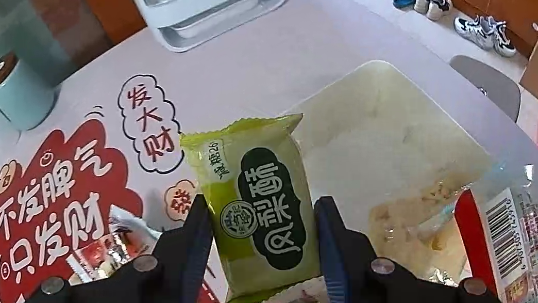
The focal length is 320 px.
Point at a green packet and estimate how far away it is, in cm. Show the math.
Pixel: (248, 165)
Opposite edges: (213, 220), (309, 195)
Apparent size = √((309 − 213)² + (220 − 195)²) = 99 px
Real size ≈ 3.4 cm
Depth = focal length × real size ÷ apparent size = 320 × 3.4 ÷ 99 = 11.0 cm
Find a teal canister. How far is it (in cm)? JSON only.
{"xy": [16, 89], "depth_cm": 43.4}
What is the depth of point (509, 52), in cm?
117.6
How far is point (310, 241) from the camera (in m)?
0.104
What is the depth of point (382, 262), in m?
0.078
